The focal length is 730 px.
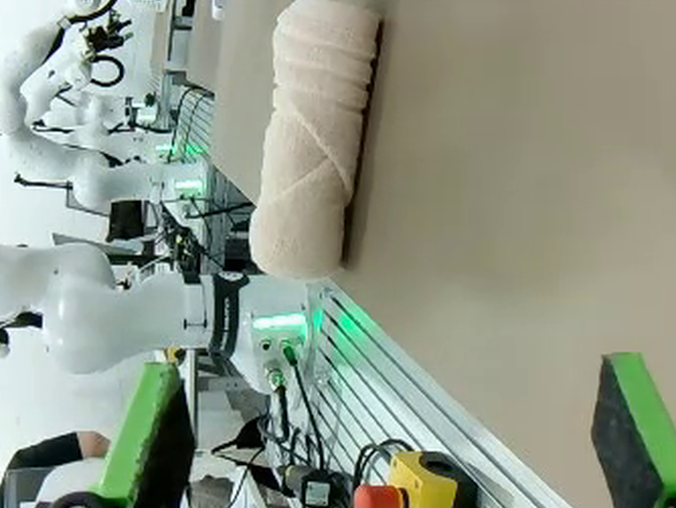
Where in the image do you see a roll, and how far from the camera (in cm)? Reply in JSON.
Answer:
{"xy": [316, 136], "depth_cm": 53.5}

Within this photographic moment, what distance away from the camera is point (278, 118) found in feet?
1.794

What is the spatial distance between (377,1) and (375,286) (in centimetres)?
22.0

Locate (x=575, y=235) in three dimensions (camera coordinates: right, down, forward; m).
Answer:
(0.107, -0.007, 0.321)

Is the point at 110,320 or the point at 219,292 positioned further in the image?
the point at 219,292

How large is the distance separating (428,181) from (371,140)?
10.2 centimetres

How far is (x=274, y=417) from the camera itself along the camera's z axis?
123.7 centimetres

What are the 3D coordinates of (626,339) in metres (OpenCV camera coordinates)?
(0.118, 0.037, 0.285)

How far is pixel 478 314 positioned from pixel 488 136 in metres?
0.098

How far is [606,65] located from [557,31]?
43 mm

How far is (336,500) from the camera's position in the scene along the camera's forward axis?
0.970 metres

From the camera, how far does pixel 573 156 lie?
0.321m

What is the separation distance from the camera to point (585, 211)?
12.31 inches

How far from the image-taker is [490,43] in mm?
390

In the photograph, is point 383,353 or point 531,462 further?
point 383,353

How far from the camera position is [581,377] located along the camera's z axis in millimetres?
312

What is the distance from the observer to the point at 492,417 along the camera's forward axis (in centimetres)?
38.0
